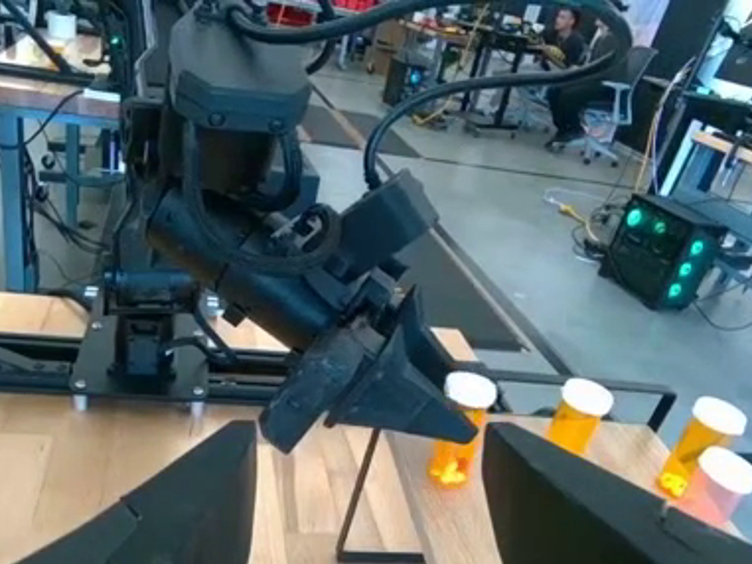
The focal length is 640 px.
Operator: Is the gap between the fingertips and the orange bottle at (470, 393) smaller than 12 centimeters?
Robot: nope
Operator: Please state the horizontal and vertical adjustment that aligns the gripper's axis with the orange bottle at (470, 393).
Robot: right by 7.3 centimeters, down by 8.4 centimeters
